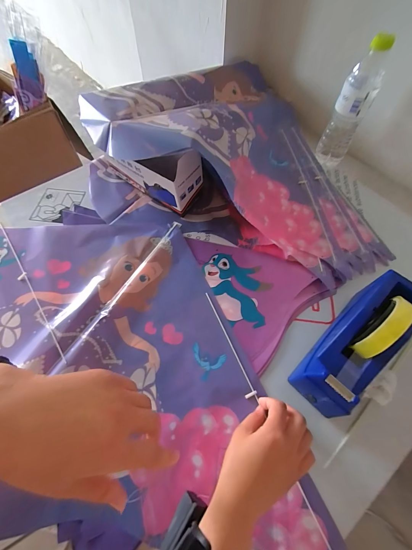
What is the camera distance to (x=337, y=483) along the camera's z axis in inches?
12.65

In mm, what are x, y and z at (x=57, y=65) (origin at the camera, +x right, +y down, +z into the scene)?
(-1026, -1445, 1730)

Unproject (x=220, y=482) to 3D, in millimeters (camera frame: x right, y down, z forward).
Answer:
(16, 220, 265)

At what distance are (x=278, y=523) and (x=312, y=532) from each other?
41 mm

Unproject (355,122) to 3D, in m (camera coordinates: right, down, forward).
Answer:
(0.310, -0.317, 0.520)

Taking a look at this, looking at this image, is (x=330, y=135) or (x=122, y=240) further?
(x=330, y=135)

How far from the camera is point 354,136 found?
0.563 m

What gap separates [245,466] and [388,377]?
0.247 meters

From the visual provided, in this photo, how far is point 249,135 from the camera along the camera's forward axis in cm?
50.0

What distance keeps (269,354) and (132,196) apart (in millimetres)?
425

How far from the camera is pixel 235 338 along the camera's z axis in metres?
0.403

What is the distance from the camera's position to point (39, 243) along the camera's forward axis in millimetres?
492

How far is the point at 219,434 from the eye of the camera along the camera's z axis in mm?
342

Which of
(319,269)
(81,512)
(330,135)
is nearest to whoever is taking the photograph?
(81,512)

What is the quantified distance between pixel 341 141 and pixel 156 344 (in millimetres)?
580

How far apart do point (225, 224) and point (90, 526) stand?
491 mm

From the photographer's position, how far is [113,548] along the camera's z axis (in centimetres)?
28.8

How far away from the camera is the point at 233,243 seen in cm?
50.1

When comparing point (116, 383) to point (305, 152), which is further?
point (305, 152)

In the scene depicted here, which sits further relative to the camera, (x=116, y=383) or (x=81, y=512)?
(x=81, y=512)

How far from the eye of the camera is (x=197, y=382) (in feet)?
1.224

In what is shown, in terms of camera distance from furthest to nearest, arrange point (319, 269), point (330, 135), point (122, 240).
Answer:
point (330, 135) > point (122, 240) > point (319, 269)

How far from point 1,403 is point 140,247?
0.352m
